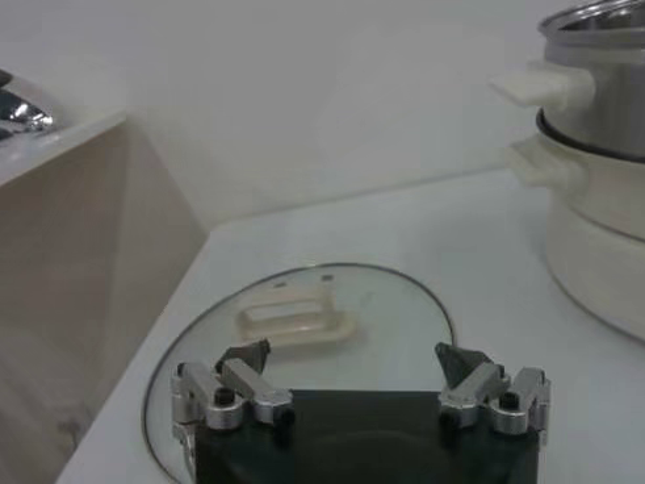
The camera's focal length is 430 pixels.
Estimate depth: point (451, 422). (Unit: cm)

I'd say 14.3 centimetres.

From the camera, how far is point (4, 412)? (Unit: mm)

Estimated at 1005 millimetres.

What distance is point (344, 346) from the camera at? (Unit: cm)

I'd estimate 38.5 centimetres.

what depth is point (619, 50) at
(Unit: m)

About 0.231 metres from the camera.

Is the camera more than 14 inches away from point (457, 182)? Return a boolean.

true

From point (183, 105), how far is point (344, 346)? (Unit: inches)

~17.3 inches

